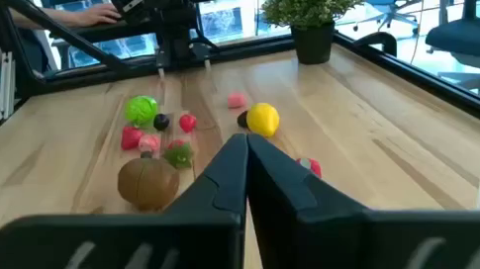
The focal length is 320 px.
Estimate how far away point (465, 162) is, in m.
0.344
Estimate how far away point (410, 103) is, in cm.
46.5
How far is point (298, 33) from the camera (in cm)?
63.4
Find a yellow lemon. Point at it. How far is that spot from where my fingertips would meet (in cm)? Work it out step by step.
Where the fingertips would meet: at (248, 145), depth ~ 10.9 cm
Yellow lemon: at (263, 117), depth ~ 42.2 cm
Forward = object depth - fingertip depth = 42.2 - 10.9 = 31.3 cm
Right of the fingertips ~ 5.0 cm
Down from the fingertips ~ 1.6 cm
Distance = sqrt(forward**2 + right**2 + down**2) = sqrt(31.3**2 + 5.0**2 + 1.6**2) = 31.7 cm
